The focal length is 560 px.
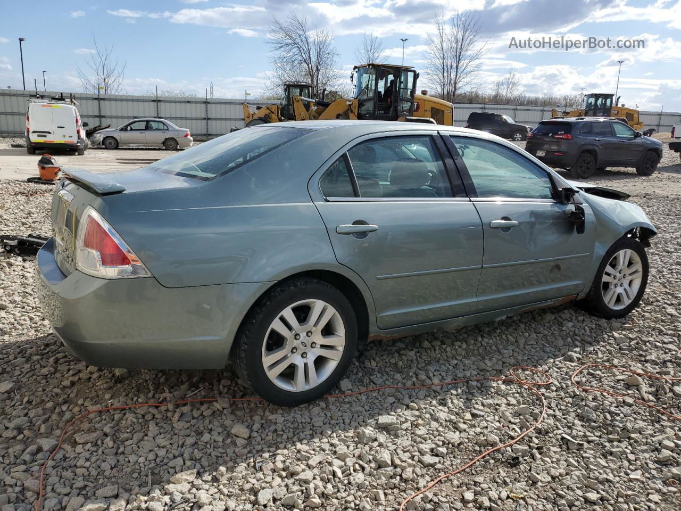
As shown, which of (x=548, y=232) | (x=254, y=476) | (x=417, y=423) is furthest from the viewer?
(x=548, y=232)

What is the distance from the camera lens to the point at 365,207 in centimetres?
317

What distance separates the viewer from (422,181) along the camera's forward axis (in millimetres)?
3523

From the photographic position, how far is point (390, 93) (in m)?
18.6

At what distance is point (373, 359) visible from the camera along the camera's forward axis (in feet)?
12.5

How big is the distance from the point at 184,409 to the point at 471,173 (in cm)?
232

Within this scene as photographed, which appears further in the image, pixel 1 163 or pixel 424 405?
pixel 1 163

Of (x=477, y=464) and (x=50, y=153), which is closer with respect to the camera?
(x=477, y=464)

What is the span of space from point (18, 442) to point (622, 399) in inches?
133

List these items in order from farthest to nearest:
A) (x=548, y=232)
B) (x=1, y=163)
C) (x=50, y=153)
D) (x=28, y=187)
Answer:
1. (x=50, y=153)
2. (x=1, y=163)
3. (x=28, y=187)
4. (x=548, y=232)

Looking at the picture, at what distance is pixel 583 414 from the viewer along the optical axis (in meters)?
3.20

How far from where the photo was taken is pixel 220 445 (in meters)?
2.80

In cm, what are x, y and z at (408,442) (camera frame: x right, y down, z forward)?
(35, 96, 289)

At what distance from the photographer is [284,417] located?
3047 millimetres

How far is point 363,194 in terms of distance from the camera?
3225 millimetres

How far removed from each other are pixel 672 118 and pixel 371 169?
51.0m

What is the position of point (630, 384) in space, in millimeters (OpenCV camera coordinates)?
(1859, 826, 3574)

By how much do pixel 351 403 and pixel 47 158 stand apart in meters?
10.6

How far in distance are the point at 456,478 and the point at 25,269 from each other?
4574mm

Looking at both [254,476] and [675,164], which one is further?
[675,164]

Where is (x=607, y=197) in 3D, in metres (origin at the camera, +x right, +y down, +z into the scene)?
(2.44, -0.53, 5.10)

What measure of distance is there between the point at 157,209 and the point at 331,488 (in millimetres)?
1524

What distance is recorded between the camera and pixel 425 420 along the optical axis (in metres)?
3.09
